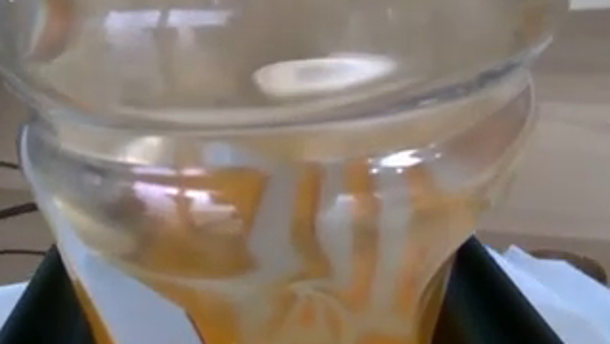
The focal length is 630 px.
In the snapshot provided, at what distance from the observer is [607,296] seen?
200 mm

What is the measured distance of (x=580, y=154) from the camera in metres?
0.379

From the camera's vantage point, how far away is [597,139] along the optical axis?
374 millimetres

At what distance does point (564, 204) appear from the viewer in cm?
39.4

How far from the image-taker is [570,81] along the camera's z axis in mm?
365

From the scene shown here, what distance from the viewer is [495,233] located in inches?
16.25

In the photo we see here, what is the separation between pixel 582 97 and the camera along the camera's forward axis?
36.7 cm
